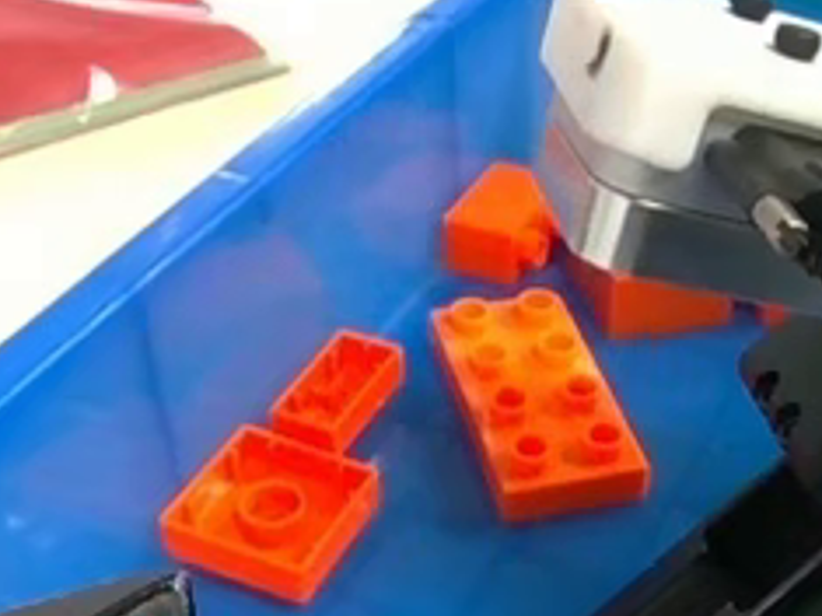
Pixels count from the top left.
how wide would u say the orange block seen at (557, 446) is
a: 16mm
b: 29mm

b

